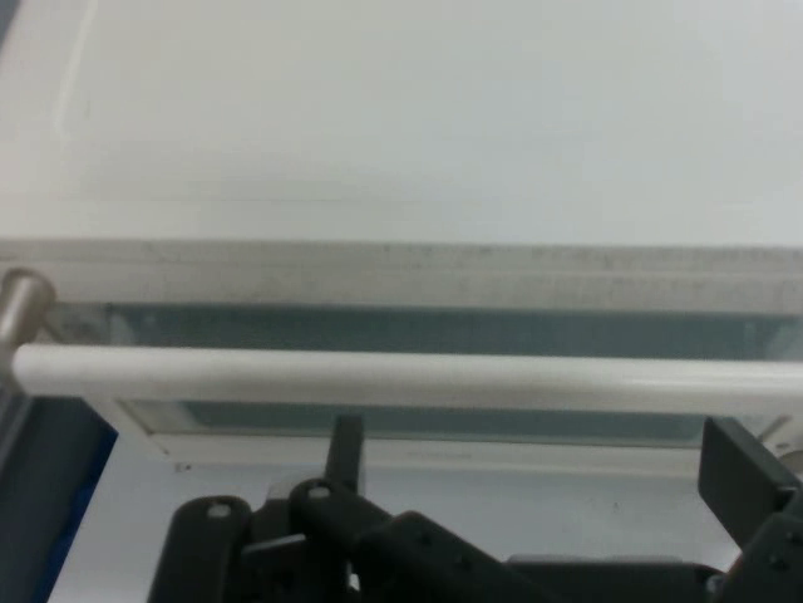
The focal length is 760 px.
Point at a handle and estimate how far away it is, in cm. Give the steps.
Location: (402, 378)
Edges: (407, 406), (408, 354)
Size in the image = √((408 − 407)² + (406 − 354)²) = 52 px
True size ≈ 2.2 cm
Depth = focal length × true size ÷ size in the image = 760 × 2.2 ÷ 52 = 32.2 cm
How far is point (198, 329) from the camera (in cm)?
37.3
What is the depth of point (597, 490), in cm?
54.9
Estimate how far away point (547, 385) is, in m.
0.296
